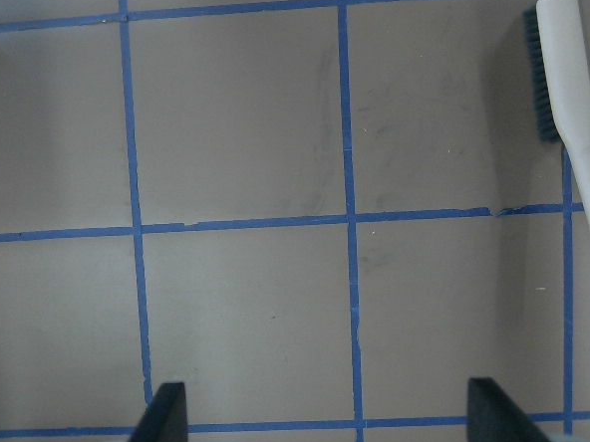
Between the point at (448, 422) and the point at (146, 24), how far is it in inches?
22.5
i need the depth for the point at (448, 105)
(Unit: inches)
20.1
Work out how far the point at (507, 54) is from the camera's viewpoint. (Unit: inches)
19.8
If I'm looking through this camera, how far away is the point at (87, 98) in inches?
20.6
